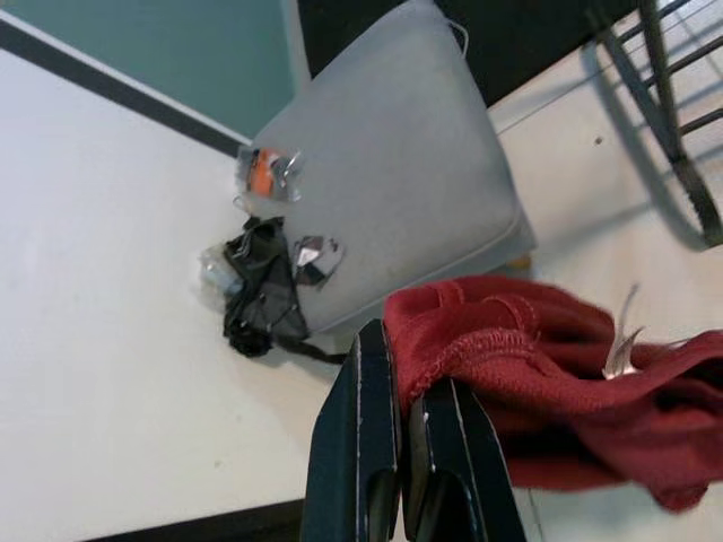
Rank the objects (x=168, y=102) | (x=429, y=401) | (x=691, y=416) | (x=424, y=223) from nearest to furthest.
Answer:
(x=429, y=401), (x=691, y=416), (x=424, y=223), (x=168, y=102)

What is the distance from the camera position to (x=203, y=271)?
0.923 meters

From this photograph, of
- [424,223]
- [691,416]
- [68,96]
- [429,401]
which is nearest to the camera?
[429,401]

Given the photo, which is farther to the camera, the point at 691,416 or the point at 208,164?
the point at 208,164

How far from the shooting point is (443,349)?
0.269 ft

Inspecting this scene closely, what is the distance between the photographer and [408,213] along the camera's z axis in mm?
758

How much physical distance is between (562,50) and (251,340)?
3.130 ft

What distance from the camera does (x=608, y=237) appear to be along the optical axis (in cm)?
89.1

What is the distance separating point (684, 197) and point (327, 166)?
66.1cm

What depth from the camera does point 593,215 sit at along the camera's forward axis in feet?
3.017

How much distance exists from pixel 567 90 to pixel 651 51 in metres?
0.551

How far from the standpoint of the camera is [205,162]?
1.084m

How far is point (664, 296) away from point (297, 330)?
2.180 feet

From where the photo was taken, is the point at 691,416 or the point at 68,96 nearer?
the point at 691,416

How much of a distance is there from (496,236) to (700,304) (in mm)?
400

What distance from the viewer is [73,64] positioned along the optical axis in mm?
928

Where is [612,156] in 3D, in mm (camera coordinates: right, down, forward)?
(510, -227, 919)

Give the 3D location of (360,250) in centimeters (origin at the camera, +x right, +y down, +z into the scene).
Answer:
(0.0, -3.3, 80.7)

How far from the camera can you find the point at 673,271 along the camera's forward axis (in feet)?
2.650

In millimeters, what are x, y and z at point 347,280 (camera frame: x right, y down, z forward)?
(-24, 21, 817)

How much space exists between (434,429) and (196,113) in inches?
47.64

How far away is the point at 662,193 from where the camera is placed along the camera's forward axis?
0.844m

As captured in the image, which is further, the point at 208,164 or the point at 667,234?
the point at 208,164
